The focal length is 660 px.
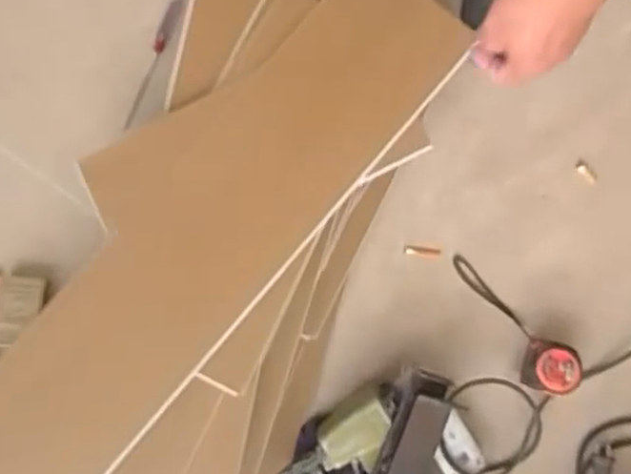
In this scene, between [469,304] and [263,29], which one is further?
[469,304]

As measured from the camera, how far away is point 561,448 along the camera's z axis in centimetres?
94.8

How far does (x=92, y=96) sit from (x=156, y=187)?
0.253 m

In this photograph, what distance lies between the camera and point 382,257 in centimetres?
92.2

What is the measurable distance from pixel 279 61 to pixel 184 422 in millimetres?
462

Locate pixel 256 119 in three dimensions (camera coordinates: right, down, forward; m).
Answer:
(-0.077, -0.154, 0.844)

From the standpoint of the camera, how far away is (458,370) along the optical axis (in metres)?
0.916

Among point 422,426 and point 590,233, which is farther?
point 590,233

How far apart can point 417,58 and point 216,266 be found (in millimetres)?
368

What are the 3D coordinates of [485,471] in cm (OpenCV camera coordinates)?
(20.7, 28.3, 89.5)

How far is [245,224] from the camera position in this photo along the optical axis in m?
0.834

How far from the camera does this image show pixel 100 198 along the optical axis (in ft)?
2.675

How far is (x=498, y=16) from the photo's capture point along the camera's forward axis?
0.530 meters

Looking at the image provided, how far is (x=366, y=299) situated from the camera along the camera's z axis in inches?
35.99

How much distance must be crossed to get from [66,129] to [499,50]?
65.1cm

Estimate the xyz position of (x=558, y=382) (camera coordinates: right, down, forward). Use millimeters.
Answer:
(297, 173, 884)

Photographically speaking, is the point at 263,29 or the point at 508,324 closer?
the point at 263,29

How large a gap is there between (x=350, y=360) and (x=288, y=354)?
0.092 meters

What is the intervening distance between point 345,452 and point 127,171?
0.432 metres

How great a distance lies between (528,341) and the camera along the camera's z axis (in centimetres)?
92.1

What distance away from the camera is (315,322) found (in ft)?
2.912
